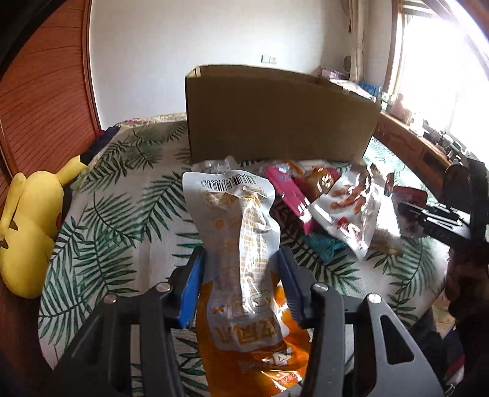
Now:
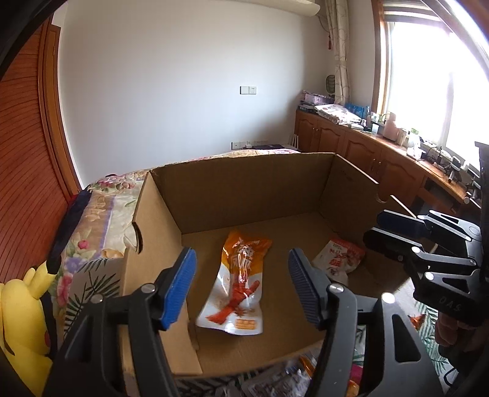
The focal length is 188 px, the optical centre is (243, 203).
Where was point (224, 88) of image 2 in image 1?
[247, 55]
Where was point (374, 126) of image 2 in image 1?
[383, 103]
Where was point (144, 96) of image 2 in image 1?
[172, 57]
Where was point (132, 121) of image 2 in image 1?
[159, 77]
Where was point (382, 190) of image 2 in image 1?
hidden
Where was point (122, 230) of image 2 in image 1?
hidden
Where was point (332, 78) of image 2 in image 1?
[349, 58]
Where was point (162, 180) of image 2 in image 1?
[205, 73]
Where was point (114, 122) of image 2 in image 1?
[141, 78]
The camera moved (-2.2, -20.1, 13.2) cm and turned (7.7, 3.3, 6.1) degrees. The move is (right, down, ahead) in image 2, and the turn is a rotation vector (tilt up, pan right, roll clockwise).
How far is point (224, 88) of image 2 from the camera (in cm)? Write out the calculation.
In image 1: (247, 55)
Lens distortion: too large to triangulate
Estimated depth ≈ 155.6 cm
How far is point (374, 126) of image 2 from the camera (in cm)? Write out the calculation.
In image 1: (383, 103)
Lens distortion: too large to triangulate
Estimated depth ≈ 125.0 cm
